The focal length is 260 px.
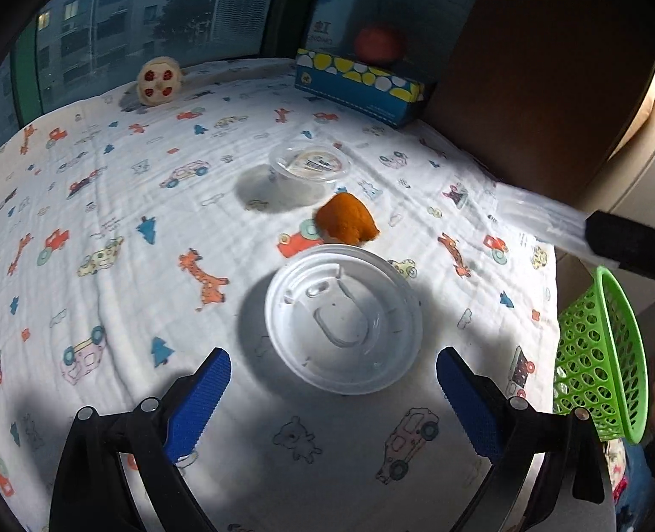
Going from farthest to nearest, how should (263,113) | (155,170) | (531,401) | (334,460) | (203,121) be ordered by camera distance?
(263,113) → (203,121) → (155,170) → (531,401) → (334,460)

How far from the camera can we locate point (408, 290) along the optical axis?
16.6cm

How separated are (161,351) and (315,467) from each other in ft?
0.359

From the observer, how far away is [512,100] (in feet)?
0.886

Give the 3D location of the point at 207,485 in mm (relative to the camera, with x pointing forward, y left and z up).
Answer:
(89, 63, -112)

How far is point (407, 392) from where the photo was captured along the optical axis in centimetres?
14.3

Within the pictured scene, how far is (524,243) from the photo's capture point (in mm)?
262

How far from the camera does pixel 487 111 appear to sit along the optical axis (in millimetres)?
310

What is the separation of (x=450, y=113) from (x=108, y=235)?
489 mm

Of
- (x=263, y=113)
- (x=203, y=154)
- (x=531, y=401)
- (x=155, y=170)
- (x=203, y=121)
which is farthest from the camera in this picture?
(x=263, y=113)

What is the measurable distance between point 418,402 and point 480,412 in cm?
8.4

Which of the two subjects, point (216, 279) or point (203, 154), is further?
point (203, 154)

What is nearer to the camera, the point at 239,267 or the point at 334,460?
the point at 334,460

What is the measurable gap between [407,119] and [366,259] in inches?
12.37

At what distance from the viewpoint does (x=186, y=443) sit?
6.1 centimetres

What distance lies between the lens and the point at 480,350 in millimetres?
167

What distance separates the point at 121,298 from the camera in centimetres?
13.7

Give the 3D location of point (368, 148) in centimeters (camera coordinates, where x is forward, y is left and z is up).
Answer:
(30.4, -5.0, 14.8)

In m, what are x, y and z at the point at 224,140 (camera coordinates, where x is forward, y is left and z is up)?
(0.259, 0.116, 0.143)

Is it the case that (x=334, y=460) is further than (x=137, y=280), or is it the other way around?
(x=137, y=280)

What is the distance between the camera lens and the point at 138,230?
6.66 inches

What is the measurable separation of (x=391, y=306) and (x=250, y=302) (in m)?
0.092

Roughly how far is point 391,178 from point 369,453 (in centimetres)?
25.6
